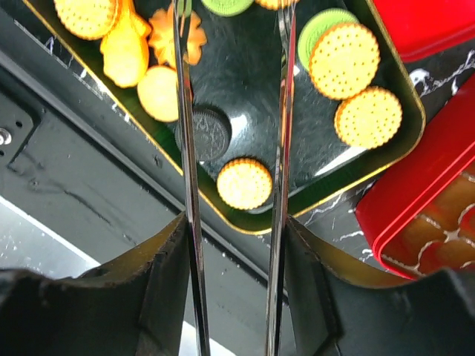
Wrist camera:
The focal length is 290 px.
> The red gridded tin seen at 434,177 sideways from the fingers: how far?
Right by 14.0 centimetres
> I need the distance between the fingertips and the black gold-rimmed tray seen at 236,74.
About 12.7 centimetres
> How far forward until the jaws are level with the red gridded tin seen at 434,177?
About 5.2 centimetres
